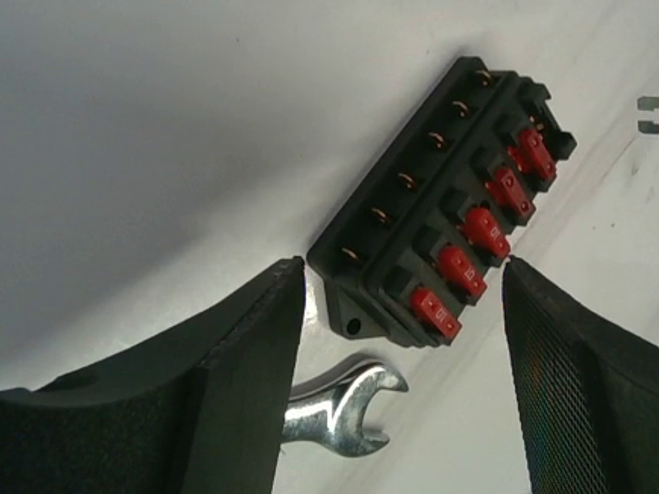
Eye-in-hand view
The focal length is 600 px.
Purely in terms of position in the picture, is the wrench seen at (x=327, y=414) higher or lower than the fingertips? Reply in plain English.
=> In the picture, the wrench seen at (x=327, y=414) appears lower than the fingertips.
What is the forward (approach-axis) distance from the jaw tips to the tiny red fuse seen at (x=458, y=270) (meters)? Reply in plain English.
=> The axial distance from the jaws to the tiny red fuse seen at (x=458, y=270) is 0.012 meters.
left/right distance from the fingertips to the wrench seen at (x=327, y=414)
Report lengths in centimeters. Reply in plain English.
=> The side offset from the fingertips to the wrench seen at (x=327, y=414) works out to 1.8 centimeters left.
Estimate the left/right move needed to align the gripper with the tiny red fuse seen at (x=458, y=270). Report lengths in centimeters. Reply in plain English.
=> Measured sideways from the fingers, the position of the tiny red fuse seen at (x=458, y=270) is 2.2 centimeters right.
